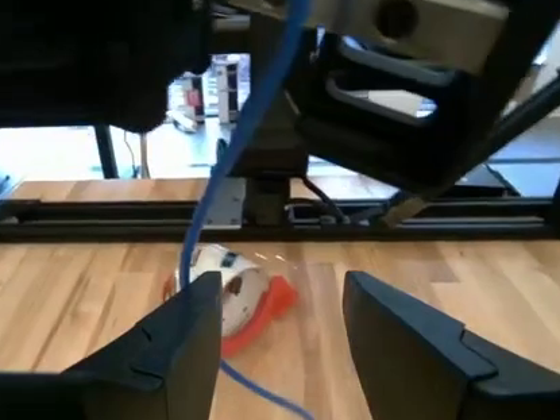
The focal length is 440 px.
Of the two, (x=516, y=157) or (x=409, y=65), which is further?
(x=516, y=157)

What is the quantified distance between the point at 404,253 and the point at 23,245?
1.554ft

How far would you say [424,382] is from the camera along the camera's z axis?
0.218ft

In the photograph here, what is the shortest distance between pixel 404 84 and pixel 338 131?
0.016m

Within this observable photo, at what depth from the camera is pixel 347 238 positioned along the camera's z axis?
549 mm

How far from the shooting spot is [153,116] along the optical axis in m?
0.085

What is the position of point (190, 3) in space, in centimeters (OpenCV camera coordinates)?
(-1.6, -3.8, 7.9)

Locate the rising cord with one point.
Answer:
[221, 172]

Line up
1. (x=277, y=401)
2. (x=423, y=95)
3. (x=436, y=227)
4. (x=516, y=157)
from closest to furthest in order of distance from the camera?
1. (x=423, y=95)
2. (x=277, y=401)
3. (x=436, y=227)
4. (x=516, y=157)

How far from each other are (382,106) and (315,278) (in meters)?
0.406

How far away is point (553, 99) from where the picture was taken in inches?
18.68

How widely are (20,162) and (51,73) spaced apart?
305.6 centimetres

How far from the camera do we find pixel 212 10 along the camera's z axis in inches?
3.56

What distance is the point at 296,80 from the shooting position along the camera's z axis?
0.095 metres

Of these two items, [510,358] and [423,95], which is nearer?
[510,358]

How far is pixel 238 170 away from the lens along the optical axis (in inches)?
20.08

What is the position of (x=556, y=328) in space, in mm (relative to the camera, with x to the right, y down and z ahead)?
(259, 112, 437)

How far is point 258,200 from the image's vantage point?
0.531m
